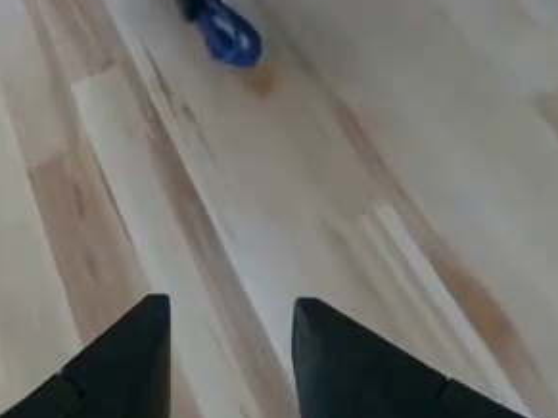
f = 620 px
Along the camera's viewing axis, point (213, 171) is 36.0 cm out.
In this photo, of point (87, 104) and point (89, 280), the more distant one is point (87, 104).
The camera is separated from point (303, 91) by 38.4 cm.
